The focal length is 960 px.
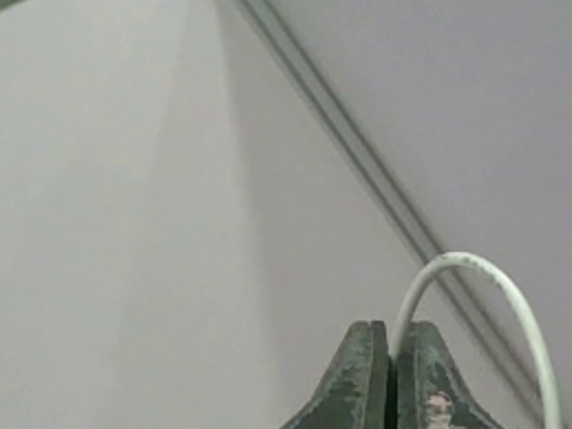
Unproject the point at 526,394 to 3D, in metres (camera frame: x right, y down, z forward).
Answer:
(0.300, 0.224, 1.159)

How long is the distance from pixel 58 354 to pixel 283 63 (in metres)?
0.440

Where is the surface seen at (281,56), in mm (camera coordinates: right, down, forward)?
(-2, -182, 1112)

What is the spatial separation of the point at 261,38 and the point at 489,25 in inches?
11.04

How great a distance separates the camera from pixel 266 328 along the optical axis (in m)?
0.984

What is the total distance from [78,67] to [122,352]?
0.928 feet

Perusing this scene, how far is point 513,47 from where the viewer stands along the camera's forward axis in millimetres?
948

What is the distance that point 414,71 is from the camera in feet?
3.399

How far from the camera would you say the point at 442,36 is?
3.258ft

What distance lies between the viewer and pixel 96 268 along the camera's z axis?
2.947 ft

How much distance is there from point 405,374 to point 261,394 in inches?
33.56

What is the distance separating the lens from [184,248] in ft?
3.148

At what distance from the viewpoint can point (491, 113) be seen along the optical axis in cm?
100.2

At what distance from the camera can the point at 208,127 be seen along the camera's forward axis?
3.368ft

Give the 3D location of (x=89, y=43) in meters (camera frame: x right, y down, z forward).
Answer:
(-0.191, -0.169, 0.977)

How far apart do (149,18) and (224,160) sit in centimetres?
16.8

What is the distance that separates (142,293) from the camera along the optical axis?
0.918 m

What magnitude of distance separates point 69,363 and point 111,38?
1.109ft
